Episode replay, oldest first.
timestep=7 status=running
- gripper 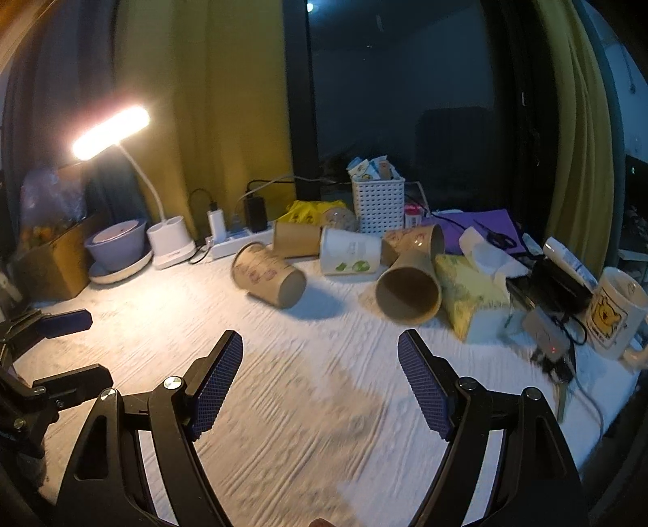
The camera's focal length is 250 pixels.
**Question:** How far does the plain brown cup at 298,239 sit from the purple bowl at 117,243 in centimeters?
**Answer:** Approx. 36.7 cm

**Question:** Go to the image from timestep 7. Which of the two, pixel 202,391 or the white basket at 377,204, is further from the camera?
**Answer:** The white basket at 377,204

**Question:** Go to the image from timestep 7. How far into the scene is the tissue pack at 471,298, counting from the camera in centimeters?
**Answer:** Approx. 22.2 cm

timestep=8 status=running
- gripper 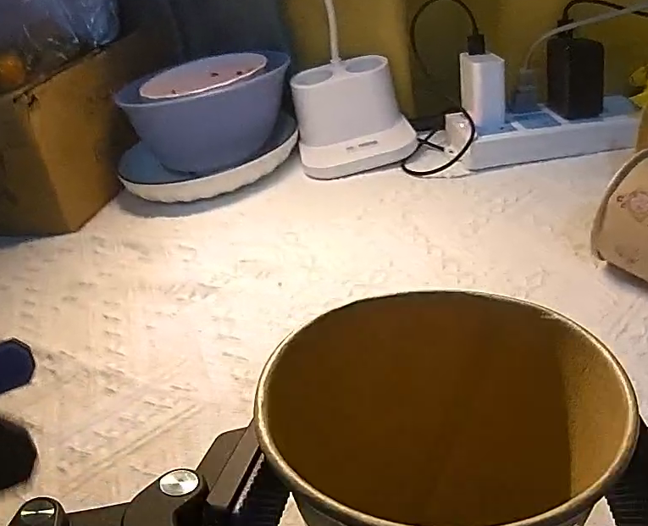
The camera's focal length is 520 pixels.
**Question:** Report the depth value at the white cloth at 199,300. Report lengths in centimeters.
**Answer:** Approx. 32.4 cm

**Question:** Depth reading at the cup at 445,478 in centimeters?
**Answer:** Approx. 13.9 cm

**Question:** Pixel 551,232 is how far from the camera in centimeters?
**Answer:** Approx. 31.4 cm

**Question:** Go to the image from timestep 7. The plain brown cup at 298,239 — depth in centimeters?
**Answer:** Approx. 41.0 cm

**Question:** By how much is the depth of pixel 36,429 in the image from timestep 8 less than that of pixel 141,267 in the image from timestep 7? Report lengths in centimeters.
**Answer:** 17.9 cm

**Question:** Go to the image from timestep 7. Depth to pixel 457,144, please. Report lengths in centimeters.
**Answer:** Approx. 65.6 cm

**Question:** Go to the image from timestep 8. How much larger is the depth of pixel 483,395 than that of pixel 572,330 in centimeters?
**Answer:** Approx. 2.4 cm

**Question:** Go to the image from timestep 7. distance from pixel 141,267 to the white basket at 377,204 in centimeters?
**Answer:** Approx. 50.0 cm

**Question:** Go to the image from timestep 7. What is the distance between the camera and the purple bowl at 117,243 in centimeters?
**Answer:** Approx. 37.2 cm

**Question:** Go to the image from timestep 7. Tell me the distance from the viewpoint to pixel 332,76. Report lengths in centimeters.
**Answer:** Approx. 47.3 cm

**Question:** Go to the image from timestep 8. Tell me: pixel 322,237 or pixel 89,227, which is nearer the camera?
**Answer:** Pixel 322,237

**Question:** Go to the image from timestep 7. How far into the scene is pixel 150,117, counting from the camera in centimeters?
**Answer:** Approx. 34.5 cm

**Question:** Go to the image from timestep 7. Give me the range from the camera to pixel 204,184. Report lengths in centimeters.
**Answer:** Approx. 49.1 cm

